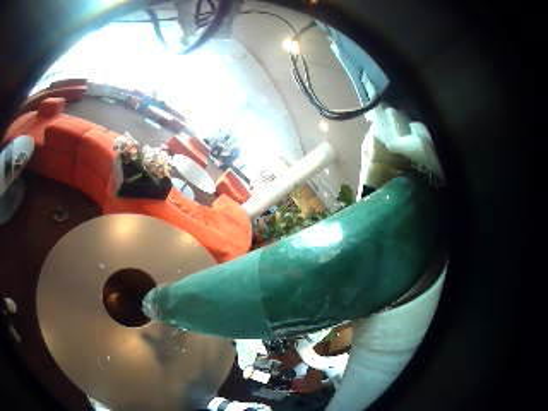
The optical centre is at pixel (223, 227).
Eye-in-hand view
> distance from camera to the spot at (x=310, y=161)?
2.29 m
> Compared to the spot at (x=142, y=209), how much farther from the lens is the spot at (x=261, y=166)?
3.85 m
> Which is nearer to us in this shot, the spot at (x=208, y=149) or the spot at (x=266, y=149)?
the spot at (x=208, y=149)
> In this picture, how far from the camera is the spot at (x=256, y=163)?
4.61 m
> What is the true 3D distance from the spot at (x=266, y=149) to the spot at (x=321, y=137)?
2.20 m
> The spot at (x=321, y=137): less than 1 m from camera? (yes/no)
no
